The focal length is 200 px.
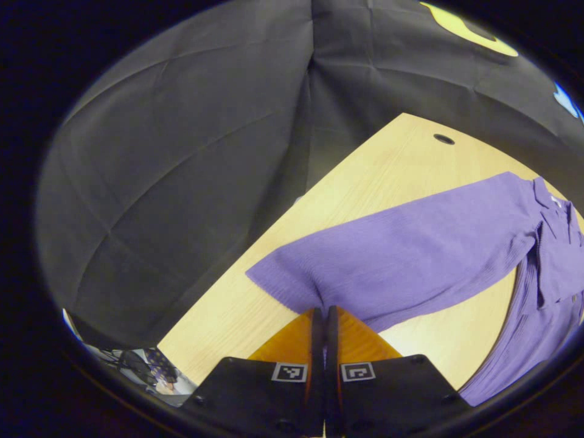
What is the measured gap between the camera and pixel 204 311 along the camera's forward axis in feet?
0.507

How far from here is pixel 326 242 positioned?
0.181 metres

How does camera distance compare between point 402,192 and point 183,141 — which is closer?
point 402,192

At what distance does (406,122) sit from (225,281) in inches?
22.72

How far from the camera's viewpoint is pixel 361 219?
19.5 centimetres

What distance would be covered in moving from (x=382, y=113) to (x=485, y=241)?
65.4cm

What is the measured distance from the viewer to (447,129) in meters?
0.388

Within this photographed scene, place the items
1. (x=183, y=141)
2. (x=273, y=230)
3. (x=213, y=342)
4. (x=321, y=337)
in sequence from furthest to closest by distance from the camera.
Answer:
(x=183, y=141) → (x=273, y=230) → (x=213, y=342) → (x=321, y=337)

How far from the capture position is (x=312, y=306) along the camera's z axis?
14.6cm

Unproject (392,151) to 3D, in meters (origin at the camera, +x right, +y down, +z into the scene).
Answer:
(0.176, -0.142, 0.299)

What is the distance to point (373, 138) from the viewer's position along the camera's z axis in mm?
340

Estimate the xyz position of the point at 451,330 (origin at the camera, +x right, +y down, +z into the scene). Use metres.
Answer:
(0.135, 0.114, 0.100)

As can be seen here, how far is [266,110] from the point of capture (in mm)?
586

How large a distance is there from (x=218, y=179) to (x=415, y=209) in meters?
0.568

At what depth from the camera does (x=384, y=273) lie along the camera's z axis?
152 mm

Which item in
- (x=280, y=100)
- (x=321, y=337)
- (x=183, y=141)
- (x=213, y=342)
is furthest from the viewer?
(x=280, y=100)

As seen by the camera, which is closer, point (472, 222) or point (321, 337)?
point (321, 337)

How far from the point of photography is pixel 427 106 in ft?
1.366

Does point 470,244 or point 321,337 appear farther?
point 470,244

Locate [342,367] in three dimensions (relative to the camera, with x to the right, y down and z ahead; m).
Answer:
(0.017, 0.071, 0.057)

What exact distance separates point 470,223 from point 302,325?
236 millimetres

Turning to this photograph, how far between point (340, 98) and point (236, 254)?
0.858 meters

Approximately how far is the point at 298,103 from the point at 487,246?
80.7cm
